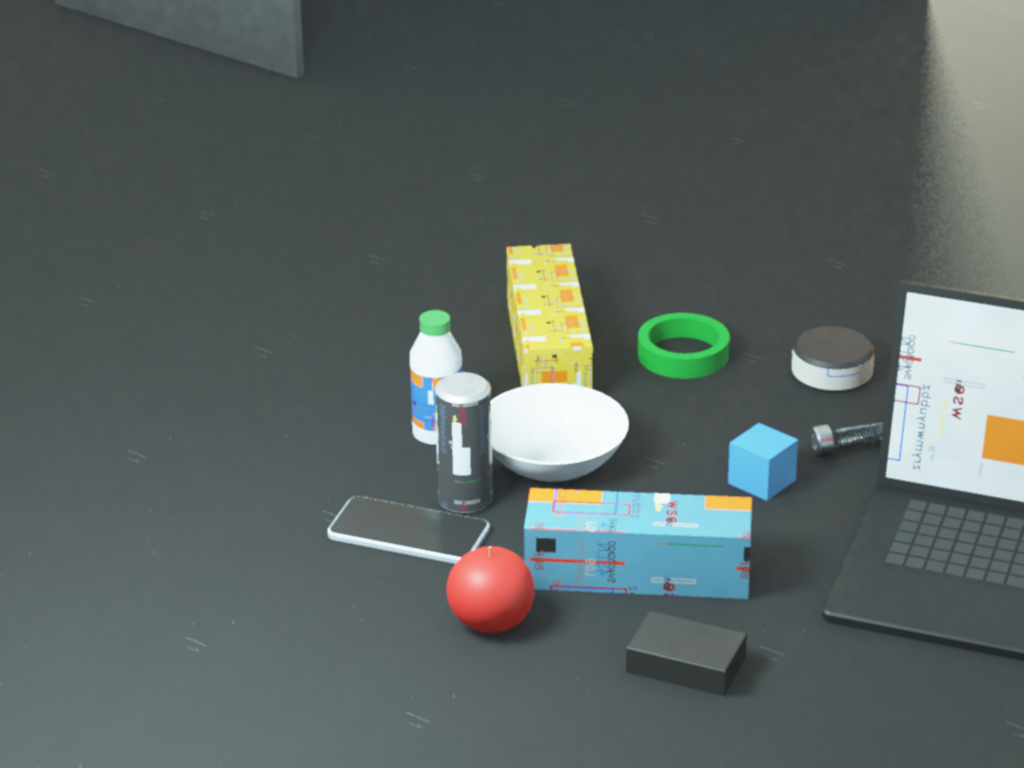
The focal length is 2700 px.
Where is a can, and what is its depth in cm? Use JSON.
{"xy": [464, 443], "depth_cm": 258.6}
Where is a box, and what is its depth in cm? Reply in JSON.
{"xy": [548, 316], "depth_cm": 281.9}
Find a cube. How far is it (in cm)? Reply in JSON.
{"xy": [762, 461], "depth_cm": 263.0}
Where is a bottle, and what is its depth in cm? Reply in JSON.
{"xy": [430, 370], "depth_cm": 269.7}
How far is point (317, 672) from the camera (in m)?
2.419
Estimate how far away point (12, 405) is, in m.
2.815
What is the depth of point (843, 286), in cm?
301.2
